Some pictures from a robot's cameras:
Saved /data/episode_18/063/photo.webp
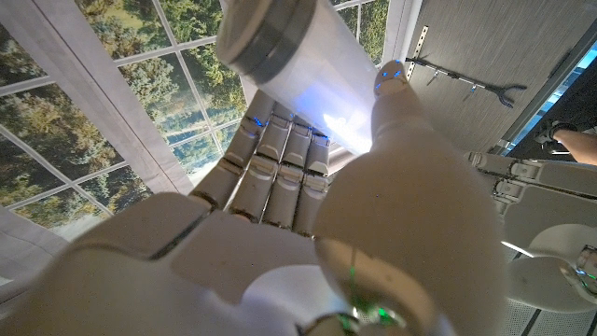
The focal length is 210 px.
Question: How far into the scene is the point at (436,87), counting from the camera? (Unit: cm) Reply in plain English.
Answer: The depth of the point at (436,87) is 168.8 cm.

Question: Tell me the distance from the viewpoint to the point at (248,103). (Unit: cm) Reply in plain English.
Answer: Relative to the camera, the point at (248,103) sits at a depth of 59.3 cm.

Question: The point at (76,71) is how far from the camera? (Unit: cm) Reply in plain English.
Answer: The distance from the camera to the point at (76,71) is 38.3 cm.

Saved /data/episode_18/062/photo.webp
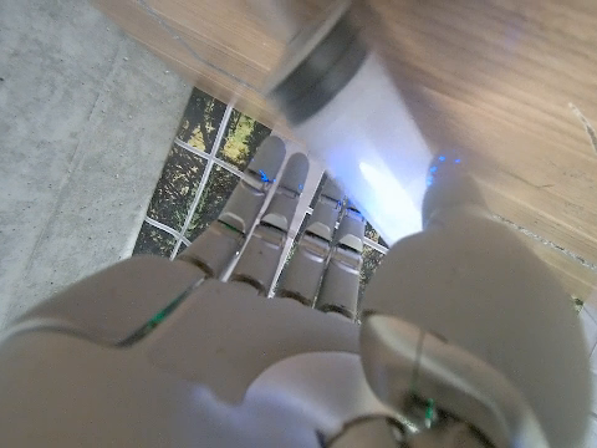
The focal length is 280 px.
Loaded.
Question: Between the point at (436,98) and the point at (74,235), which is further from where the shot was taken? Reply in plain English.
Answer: Checking the point at (74,235) against the point at (436,98), the farther from the camera turns out to be the point at (74,235).

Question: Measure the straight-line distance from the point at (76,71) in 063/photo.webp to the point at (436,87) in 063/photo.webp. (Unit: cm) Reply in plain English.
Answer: The direct distance between the point at (76,71) in 063/photo.webp and the point at (436,87) in 063/photo.webp works out to 204.2 cm.

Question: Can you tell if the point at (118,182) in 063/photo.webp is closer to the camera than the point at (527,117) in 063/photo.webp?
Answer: Yes.

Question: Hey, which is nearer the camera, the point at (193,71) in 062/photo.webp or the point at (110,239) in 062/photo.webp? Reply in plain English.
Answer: Weighing the point at (193,71) in 062/photo.webp against the point at (110,239) in 062/photo.webp for camera distance, the nearer is the point at (193,71) in 062/photo.webp.

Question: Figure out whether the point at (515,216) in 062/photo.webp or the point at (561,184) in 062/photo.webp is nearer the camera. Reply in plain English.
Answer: Between the point at (515,216) in 062/photo.webp and the point at (561,184) in 062/photo.webp, the nearer to the camera turns out to be the point at (561,184) in 062/photo.webp.

